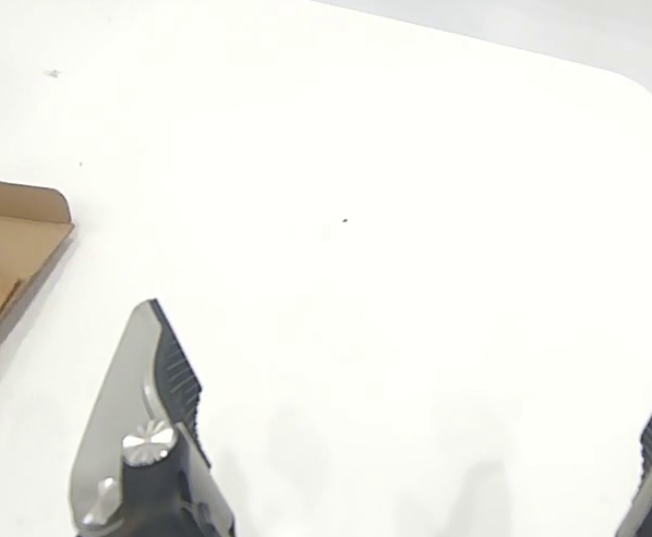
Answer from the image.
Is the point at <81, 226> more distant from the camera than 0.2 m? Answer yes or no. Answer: yes
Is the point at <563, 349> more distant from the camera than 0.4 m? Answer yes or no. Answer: no
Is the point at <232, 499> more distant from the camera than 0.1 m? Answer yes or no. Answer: yes
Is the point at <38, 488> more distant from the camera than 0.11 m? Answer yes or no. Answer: yes
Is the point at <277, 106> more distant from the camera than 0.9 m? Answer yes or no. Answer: no
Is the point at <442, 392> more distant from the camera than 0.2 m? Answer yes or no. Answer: yes
